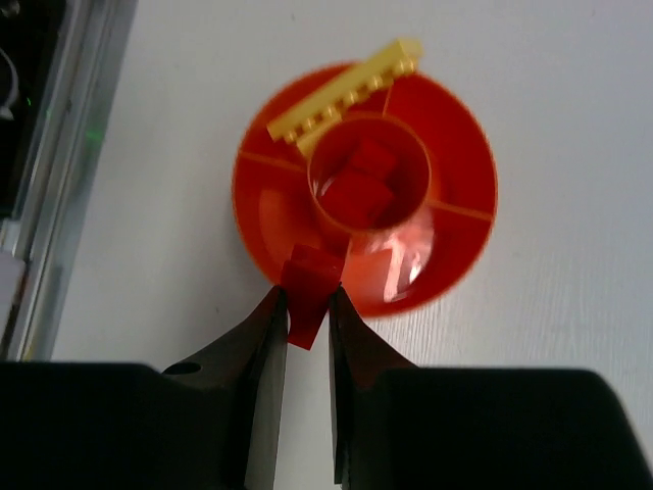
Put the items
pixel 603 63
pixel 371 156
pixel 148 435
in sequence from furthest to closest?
pixel 603 63
pixel 371 156
pixel 148 435

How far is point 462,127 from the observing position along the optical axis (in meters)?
0.238

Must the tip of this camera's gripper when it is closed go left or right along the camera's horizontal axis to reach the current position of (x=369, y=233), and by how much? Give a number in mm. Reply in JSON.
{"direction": "right", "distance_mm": 28}

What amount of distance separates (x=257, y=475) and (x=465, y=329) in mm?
260

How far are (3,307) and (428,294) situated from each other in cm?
32.0

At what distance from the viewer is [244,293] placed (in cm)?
31.3

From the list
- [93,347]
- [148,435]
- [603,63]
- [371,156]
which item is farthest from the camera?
[603,63]

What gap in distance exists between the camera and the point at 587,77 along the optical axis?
1.078ft

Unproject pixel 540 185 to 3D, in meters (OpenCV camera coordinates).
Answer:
(0.172, -0.053, 0.319)

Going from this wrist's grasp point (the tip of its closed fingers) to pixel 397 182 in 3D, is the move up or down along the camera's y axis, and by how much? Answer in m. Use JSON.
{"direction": "up", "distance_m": 0.057}

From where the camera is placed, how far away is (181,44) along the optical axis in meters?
0.335

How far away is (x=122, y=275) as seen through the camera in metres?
0.315

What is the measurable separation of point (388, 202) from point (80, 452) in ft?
0.711

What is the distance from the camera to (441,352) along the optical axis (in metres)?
0.306

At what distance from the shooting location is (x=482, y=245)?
0.715 ft

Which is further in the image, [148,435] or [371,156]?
[371,156]

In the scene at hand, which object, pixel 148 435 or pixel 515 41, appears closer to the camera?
pixel 148 435

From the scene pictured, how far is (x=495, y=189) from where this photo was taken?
0.221 m

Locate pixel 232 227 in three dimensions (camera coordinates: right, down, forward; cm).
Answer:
(-7.5, -1.9, 31.8)

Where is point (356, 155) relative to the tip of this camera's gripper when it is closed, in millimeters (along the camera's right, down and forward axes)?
(23, -71, 81)

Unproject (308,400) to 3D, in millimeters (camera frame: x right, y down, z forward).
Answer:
(-14, 114, 304)

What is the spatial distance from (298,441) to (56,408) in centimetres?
29.9

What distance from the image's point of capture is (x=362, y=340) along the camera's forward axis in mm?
94

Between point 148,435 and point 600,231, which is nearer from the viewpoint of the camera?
point 148,435

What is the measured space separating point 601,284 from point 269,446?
32.4 cm

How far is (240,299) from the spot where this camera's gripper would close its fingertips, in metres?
0.175

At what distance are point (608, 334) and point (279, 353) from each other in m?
0.317
